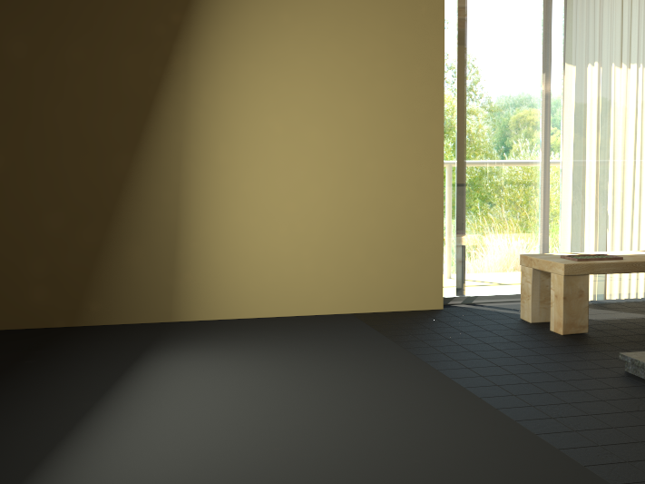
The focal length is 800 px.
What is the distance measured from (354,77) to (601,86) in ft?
5.63

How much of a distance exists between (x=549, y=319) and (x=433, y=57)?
1.81 m

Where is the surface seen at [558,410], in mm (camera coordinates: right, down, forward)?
(909, 650, 3131)

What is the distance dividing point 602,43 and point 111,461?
4337 mm

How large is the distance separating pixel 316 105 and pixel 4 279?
2146mm

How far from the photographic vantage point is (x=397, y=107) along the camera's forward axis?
516 centimetres

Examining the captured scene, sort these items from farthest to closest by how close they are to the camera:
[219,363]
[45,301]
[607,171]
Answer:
[607,171]
[45,301]
[219,363]

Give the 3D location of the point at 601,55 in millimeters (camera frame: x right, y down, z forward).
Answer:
(1881, -1253, 5418)

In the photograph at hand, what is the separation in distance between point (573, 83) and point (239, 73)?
224 cm

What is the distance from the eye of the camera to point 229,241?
16.3 feet

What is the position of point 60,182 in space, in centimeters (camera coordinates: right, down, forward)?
(-155, -35, 472)

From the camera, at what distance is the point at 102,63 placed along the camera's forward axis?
15.5ft

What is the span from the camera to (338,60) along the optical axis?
5043mm

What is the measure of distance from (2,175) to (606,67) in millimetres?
3944

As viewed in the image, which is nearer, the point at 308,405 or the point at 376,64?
the point at 308,405

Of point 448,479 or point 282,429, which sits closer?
point 448,479

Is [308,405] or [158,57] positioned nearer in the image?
[308,405]

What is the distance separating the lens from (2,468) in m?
2.55

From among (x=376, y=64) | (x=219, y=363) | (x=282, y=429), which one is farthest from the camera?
(x=376, y=64)

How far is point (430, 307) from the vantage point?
210 inches

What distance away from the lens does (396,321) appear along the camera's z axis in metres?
4.92

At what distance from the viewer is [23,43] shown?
460cm

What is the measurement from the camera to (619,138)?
18.0 feet
